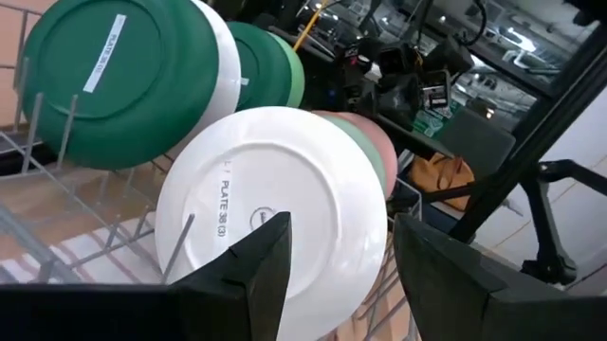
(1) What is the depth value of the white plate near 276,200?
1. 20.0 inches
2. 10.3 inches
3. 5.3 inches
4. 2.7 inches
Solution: 2
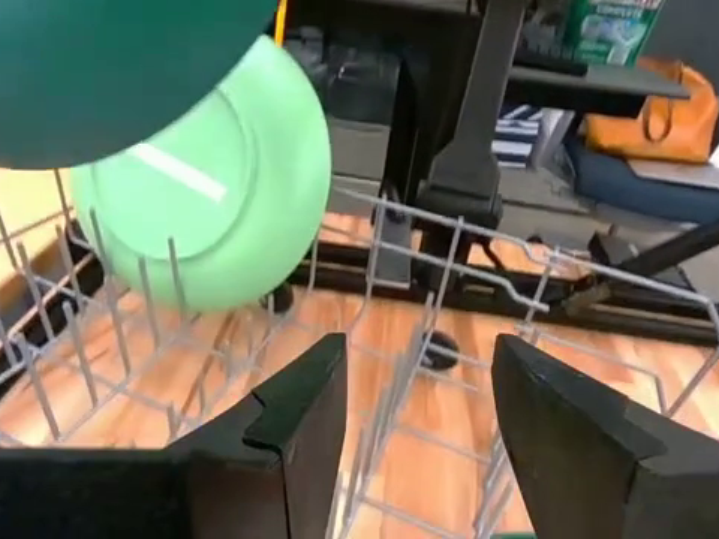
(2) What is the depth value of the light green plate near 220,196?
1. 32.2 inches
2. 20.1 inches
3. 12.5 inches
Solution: 3
